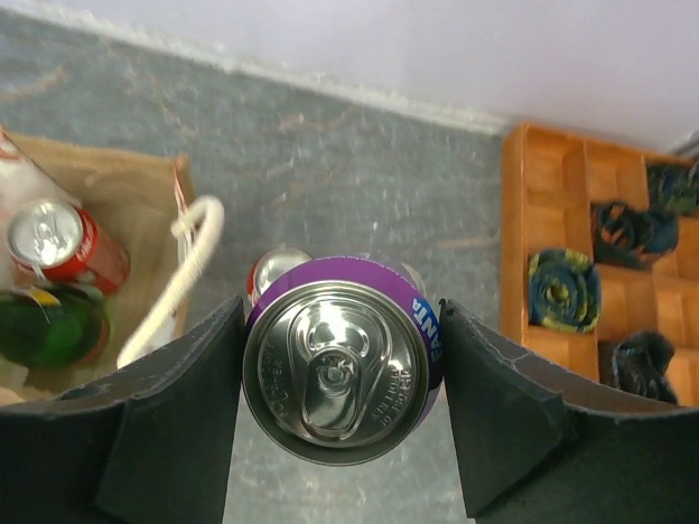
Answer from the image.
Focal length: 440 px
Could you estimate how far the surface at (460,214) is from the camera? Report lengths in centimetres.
53.9 centimetres
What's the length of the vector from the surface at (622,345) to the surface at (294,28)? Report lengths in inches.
19.2 inches
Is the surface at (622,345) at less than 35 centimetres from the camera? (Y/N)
N
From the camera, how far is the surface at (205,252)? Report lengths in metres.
0.238 metres
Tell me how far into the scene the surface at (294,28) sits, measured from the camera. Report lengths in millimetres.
477 millimetres
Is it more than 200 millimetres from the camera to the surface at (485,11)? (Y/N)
Y
